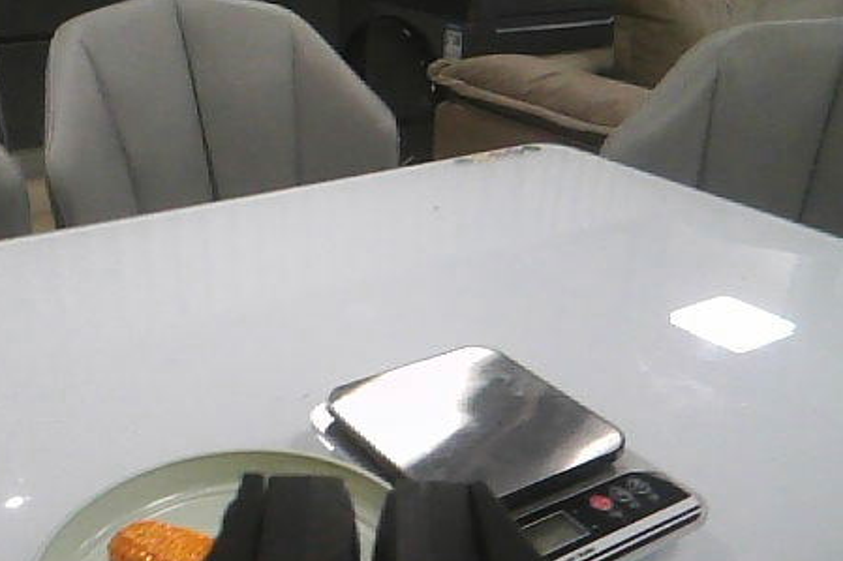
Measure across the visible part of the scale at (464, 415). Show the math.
True size: about 19.9 cm
Opposite edges: (373, 375), (664, 541)
Apparent size = sqrt((664 - 373)^2 + (541 - 375)^2) = 335 px
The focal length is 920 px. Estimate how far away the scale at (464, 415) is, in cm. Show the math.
Depth = focal length * true size / apparent size = 920 * 19.9 / 335 = 54.7 cm
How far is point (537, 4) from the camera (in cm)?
211.2
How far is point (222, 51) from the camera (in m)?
1.259
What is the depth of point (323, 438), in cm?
56.0
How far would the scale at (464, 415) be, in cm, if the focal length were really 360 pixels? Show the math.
Depth = focal length * true size / apparent size = 360 * 19.9 / 335 = 21.4 cm
